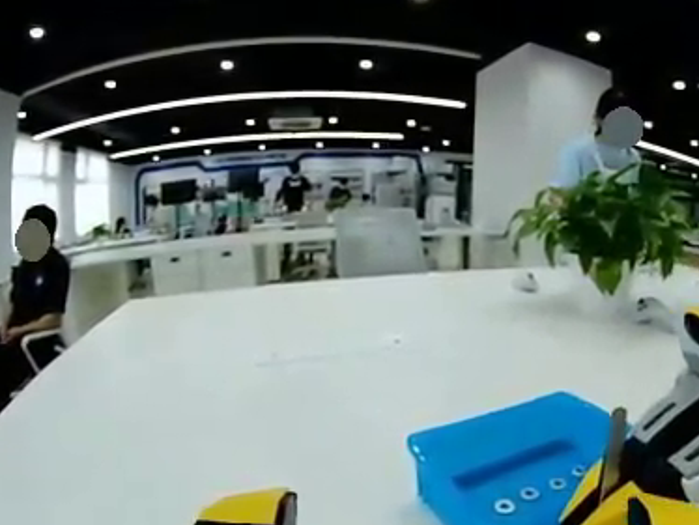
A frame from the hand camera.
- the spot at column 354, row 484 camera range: 29.6 cm
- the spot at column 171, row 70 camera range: 395.1 cm
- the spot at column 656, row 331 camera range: 57.3 cm
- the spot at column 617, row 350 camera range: 51.0 cm
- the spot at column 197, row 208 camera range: 528.2 cm
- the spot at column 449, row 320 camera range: 73.8 cm
